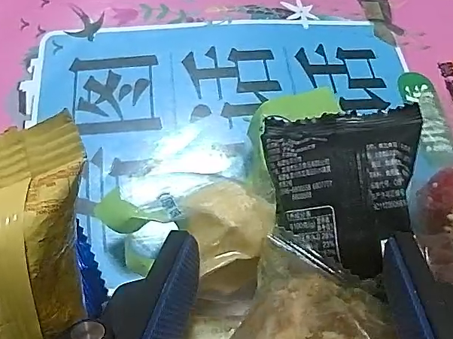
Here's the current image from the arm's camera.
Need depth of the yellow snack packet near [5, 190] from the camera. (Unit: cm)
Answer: Estimated at 7.4 centimeters.
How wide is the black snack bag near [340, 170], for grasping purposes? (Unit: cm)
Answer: I'd say 3.9 centimeters.
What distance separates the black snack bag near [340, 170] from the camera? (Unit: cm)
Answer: It's roughly 13.7 centimeters from the lens.
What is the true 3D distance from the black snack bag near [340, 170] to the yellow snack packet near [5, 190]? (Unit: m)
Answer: roughly 0.093 meters
